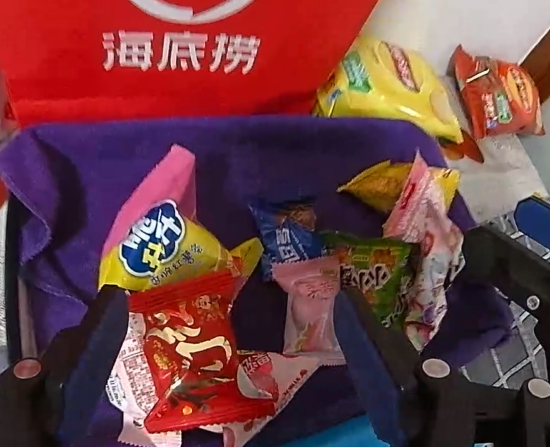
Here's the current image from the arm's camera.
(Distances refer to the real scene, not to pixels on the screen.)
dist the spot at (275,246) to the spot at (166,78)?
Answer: The distance is about 12.9cm.
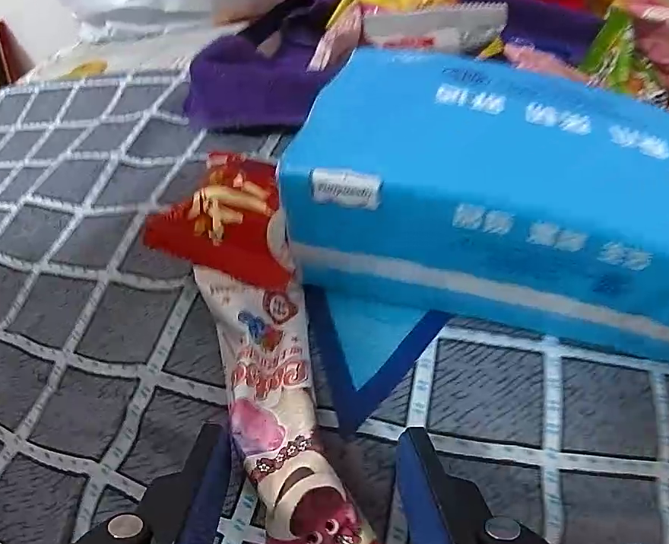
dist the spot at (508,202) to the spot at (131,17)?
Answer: The distance is about 41.7cm.
